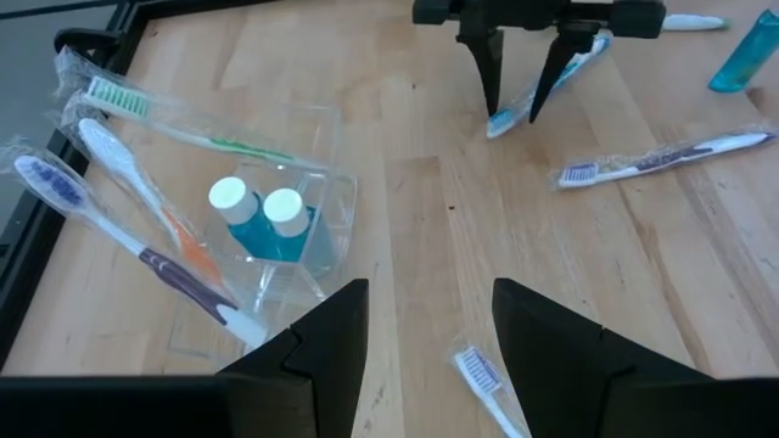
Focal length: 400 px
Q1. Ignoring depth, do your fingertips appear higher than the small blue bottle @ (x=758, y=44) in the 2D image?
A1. No

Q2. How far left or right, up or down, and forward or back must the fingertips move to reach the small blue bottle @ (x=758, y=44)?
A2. Right by 0.283 meters / up by 0.083 meters / forward by 0.249 meters

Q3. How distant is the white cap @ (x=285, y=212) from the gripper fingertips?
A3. 0.134 meters

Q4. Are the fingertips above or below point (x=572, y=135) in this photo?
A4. Below

